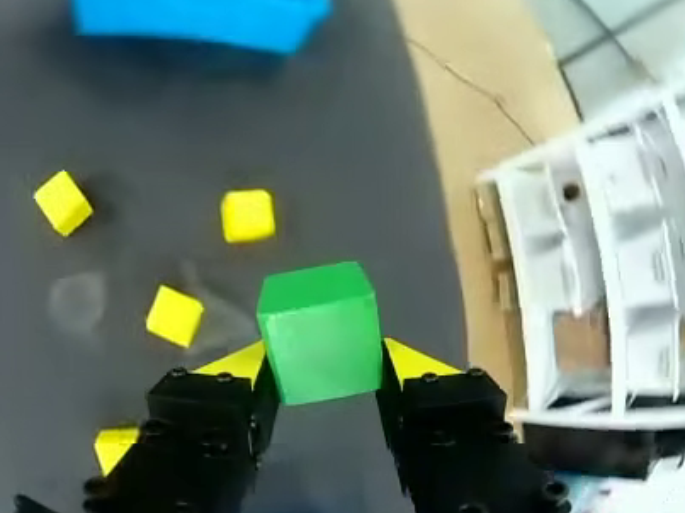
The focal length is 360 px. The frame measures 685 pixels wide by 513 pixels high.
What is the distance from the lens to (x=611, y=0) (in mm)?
1795

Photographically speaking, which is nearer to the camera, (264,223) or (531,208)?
(264,223)

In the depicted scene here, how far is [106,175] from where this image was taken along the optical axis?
0.736ft

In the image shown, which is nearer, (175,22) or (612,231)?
(175,22)

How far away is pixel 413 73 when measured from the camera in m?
0.377

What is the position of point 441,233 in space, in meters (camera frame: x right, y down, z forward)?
(0.099, -0.022, 0.354)

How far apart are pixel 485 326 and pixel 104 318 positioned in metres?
1.360

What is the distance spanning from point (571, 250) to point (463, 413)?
1383mm

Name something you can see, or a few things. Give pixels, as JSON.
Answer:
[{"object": "held green cube", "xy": [322, 318]}]

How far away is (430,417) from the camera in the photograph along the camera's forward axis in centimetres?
8.3

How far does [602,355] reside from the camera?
1.156 meters

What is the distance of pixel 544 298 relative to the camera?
4.290 ft

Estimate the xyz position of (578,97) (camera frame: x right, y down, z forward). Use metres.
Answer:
(2.023, -1.285, 2.345)

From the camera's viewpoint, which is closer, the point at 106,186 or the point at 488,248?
the point at 106,186

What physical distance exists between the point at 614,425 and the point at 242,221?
1591 mm

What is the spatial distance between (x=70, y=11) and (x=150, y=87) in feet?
0.467

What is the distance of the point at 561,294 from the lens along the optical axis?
1.233 meters

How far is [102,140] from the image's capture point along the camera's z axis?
225 mm
